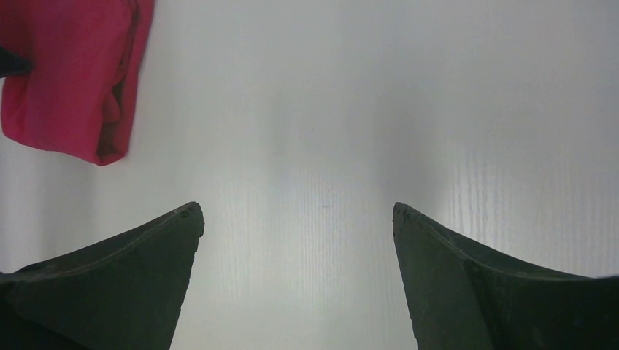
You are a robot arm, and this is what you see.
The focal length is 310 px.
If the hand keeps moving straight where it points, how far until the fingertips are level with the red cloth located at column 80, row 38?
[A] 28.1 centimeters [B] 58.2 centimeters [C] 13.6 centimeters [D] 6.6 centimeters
[A] 28.1 centimeters
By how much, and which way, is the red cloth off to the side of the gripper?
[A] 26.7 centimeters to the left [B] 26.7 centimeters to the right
[A] 26.7 centimeters to the left
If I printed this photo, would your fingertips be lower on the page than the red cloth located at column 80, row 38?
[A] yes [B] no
[A] yes
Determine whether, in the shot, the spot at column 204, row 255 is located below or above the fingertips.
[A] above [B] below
[B] below
